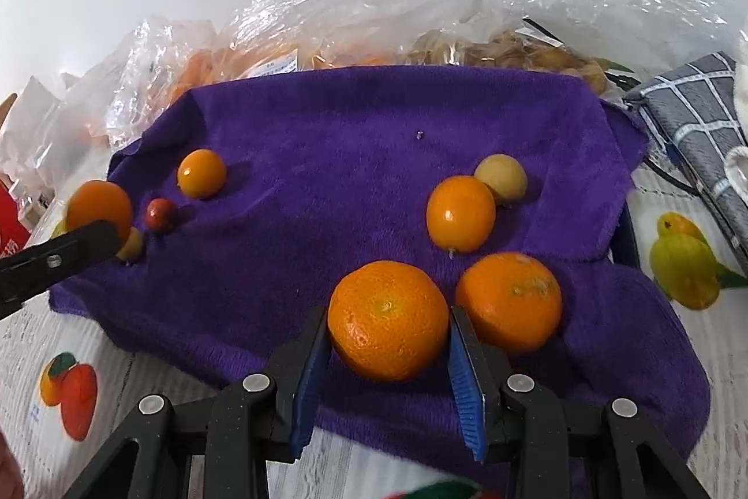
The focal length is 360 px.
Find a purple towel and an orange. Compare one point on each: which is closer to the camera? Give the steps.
Purple towel: at (337, 159), depth ≈ 22.2 cm
Orange: at (388, 312), depth ≈ 10.1 cm
Compare the depths: 10.1 < 22.2
Answer: orange
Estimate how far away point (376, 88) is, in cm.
23.4
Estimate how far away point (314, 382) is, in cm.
8.6
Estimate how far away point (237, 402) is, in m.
0.067
